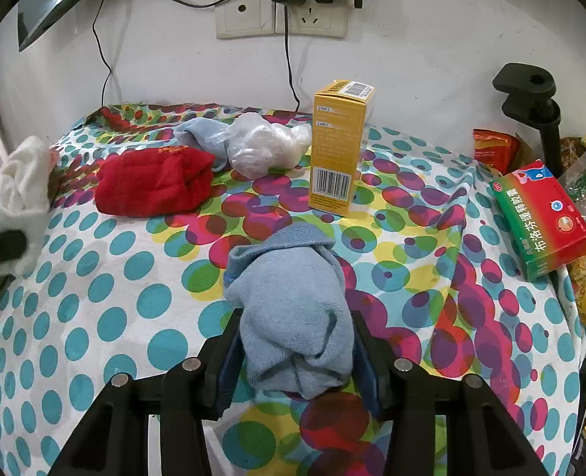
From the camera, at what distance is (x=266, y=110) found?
1.050ft

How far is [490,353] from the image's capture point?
105mm

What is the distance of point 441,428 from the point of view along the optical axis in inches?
3.20

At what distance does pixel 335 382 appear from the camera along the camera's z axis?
89mm

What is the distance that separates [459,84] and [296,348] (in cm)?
33.3

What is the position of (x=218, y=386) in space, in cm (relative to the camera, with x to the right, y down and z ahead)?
(-2.3, 4.6, 6.6)

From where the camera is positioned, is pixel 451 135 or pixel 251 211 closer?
pixel 251 211

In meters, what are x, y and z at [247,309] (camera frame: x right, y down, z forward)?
(-0.017, 0.027, 0.092)

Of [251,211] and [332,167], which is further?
[251,211]

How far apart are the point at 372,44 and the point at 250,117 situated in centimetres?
18.7

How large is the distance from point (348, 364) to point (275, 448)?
0.05 m

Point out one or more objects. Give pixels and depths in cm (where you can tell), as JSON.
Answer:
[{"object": "upright yellow box", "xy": [336, 148], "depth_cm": 14.2}, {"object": "black clamp stand", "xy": [538, 107]}, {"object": "red sock", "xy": [155, 180], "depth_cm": 16.7}, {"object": "bundled light blue sock", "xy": [290, 295], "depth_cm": 8.9}, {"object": "crumpled clear plastic bag", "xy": [261, 143]}]

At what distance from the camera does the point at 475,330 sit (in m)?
0.12

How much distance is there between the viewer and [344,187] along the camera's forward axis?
0.528ft

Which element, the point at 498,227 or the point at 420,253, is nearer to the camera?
the point at 420,253

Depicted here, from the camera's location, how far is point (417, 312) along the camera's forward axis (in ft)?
0.38

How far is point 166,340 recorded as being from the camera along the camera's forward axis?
0.12 metres

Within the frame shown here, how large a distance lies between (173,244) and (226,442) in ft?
0.43
